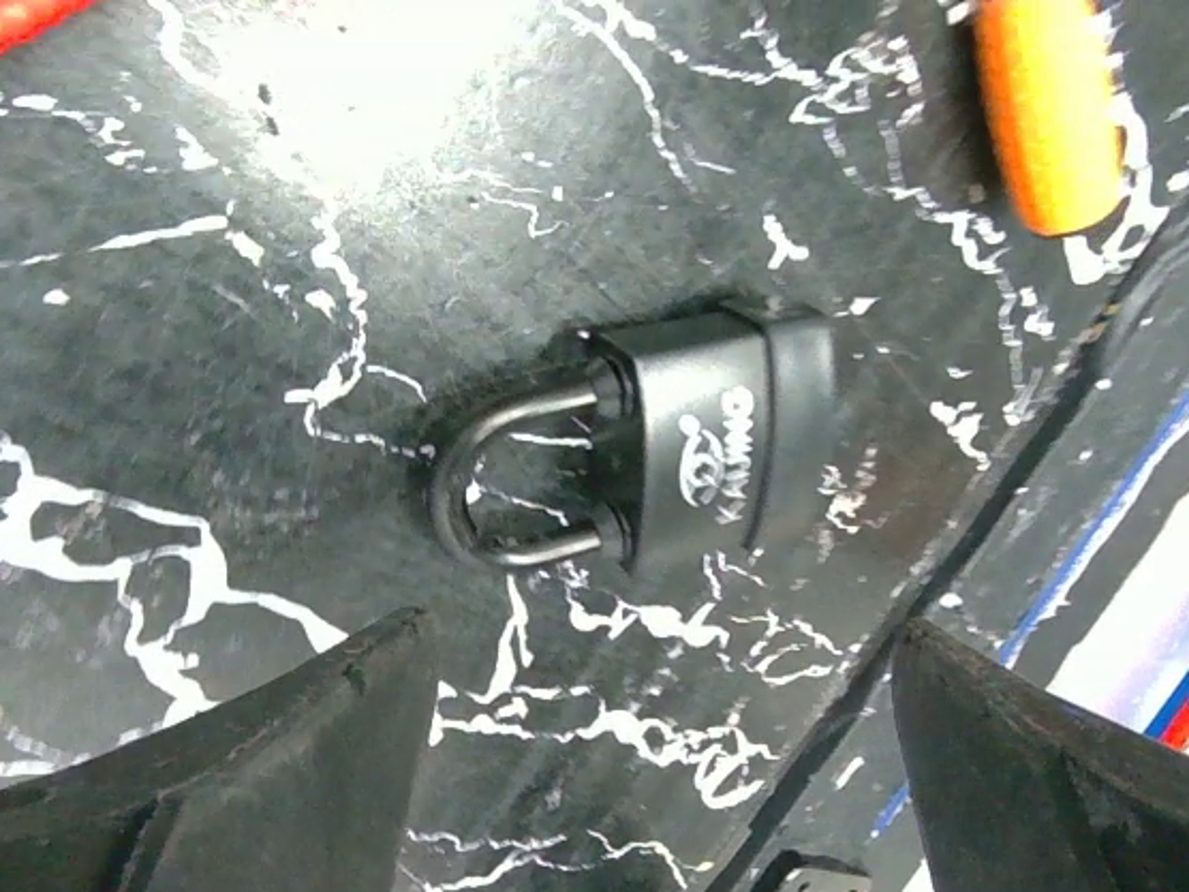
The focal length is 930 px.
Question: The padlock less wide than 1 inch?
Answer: no

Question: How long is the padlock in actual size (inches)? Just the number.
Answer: 3.4

